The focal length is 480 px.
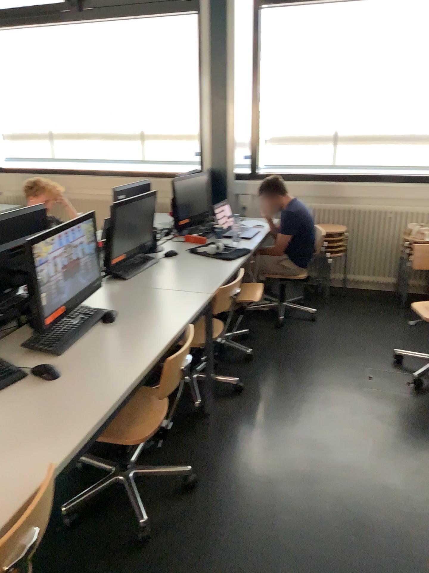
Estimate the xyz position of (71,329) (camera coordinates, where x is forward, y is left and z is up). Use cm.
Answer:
(207, 62, -21)

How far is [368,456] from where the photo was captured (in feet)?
7.80

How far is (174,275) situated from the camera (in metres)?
2.86

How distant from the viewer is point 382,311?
425 centimetres

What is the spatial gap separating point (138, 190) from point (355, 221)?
2521 mm

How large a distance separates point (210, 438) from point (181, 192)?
2.01 m

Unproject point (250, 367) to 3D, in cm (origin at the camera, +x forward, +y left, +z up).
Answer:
(328, -25, -60)

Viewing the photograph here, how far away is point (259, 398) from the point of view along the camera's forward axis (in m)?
2.90

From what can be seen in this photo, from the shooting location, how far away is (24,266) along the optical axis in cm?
183

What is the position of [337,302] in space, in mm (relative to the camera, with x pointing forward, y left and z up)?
(4492, -1168, -207)

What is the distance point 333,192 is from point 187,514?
338 cm

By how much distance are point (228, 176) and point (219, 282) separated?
2110 millimetres

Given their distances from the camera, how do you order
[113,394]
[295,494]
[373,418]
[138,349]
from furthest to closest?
1. [373,418]
2. [295,494]
3. [138,349]
4. [113,394]

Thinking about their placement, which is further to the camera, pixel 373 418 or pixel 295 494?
pixel 373 418

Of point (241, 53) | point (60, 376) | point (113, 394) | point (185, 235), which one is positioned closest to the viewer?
point (113, 394)

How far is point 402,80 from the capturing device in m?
4.30

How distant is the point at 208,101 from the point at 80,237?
2.63m

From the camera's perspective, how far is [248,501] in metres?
2.09

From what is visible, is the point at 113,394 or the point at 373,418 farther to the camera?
the point at 373,418

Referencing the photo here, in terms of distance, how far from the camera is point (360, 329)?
3.88 metres

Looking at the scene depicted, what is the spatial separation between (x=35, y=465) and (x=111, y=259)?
1.71 metres

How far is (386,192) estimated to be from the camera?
14.5 feet

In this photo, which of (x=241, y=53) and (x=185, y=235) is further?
(x=241, y=53)
